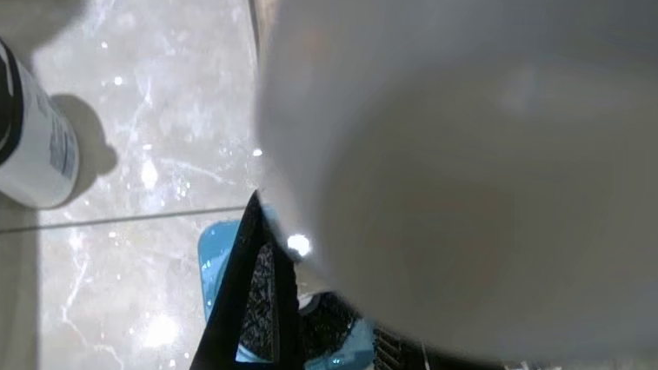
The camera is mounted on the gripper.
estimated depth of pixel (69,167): 46.9 cm
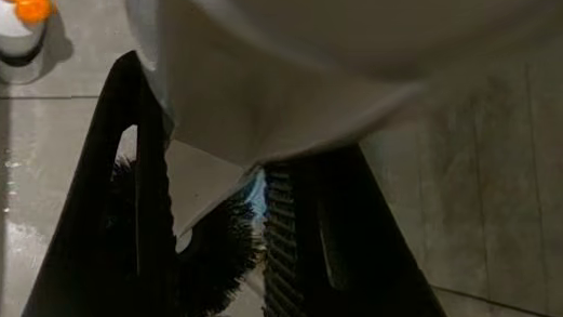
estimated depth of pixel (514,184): 98.0 cm
